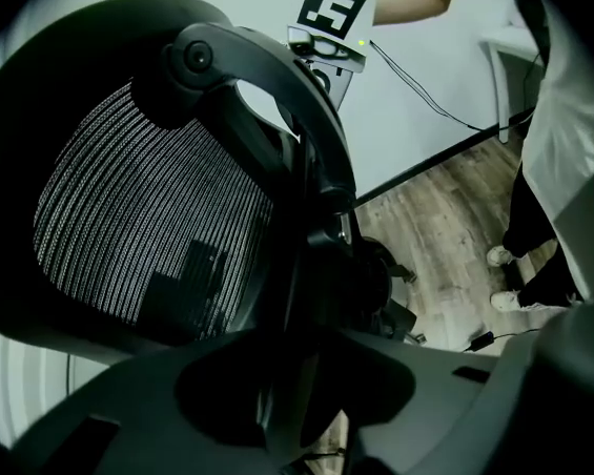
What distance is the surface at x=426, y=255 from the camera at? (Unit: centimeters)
82.1 centimeters from the camera.
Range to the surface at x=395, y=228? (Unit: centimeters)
Close to 103.3 centimeters.
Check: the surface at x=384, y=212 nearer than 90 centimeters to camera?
no
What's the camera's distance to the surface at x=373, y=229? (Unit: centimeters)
Depth: 115.5 centimeters.
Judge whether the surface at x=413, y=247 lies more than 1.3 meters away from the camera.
no
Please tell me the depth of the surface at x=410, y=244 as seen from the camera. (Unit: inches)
36.2 inches or so.
